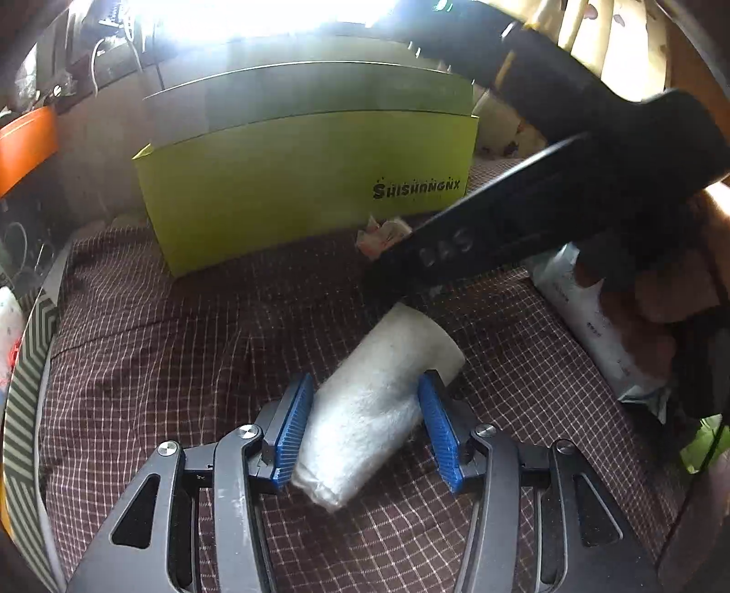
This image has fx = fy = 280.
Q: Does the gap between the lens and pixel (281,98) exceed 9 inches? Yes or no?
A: No
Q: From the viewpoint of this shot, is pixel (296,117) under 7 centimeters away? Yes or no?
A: No
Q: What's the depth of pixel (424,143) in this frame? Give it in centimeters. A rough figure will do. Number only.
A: 19
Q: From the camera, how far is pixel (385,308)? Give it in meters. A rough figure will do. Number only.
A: 0.16
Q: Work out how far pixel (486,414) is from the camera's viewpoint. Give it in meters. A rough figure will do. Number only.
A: 0.13
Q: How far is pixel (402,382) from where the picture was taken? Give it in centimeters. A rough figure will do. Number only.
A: 11
